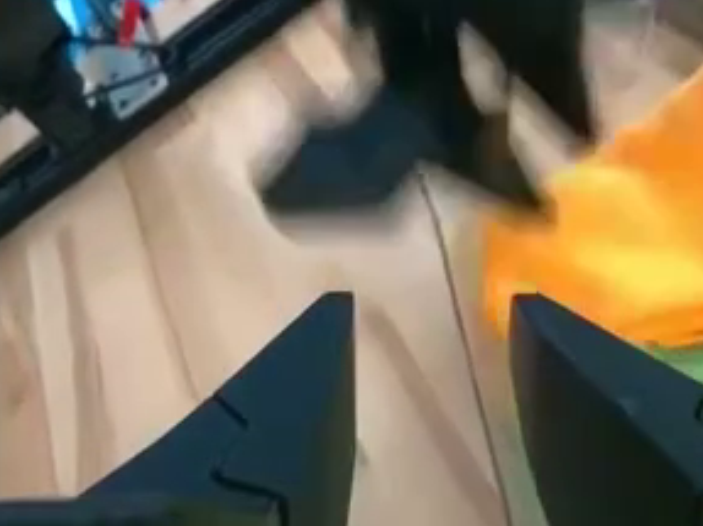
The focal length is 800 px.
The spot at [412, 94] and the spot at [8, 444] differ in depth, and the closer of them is the spot at [412, 94].
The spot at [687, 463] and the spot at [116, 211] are 59.3 cm apart.
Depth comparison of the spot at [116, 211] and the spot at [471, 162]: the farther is the spot at [116, 211].
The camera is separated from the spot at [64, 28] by 60.5 cm.
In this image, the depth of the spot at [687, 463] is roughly 6.4 cm.
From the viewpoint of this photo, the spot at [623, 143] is 35.2 cm away.
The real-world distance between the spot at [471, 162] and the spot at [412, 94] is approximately 2.9 cm.
